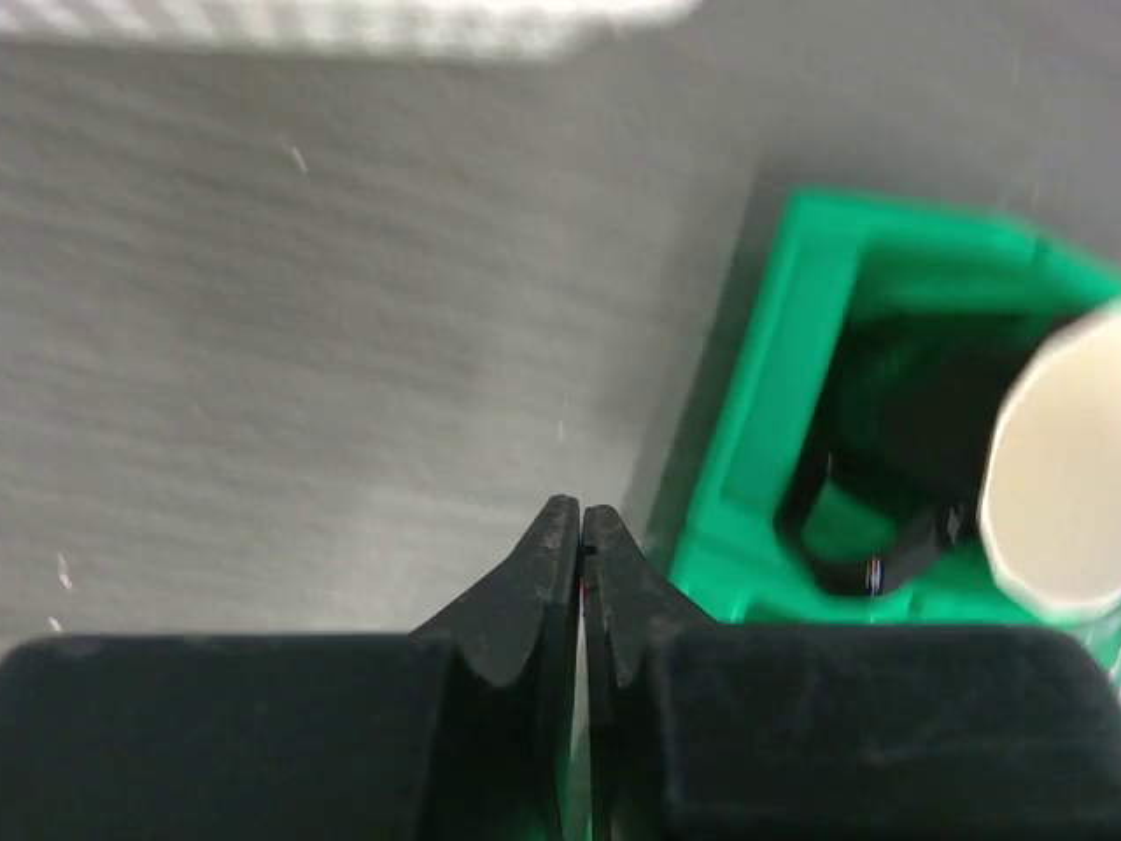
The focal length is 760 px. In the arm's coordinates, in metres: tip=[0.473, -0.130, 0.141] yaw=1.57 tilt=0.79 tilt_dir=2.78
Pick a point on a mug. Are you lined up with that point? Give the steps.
Mug: at (1099, 454)
Where the gripper would land if lowered straight down: (466, 430)
Error right in the image ≈ 0.150 m
Error up in the image ≈ 0.002 m
Image right, in the arm's axes = (cos(yaw), sin(yaw)) = (cos(1.57), sin(1.57)) = (0.001, 1.000)
Image up, in the arm's axes = (-sin(yaw), cos(yaw)) = (-1.000, 0.001)
Move = error right × image right + error up × image up = 0.150 × (0.001, 1.000) + 0.002 × (-1.000, 0.001) = (-0.002, 0.150) m
Target = tip + move = (0.473, -0.130) + (-0.002, 0.150) = (0.471, 0.020) m
Length of the move = √((-0.002)² + 0.150²) = 0.150 m
Lined up (within 0.02 m)? 0.150 ≥ 0.02, so no
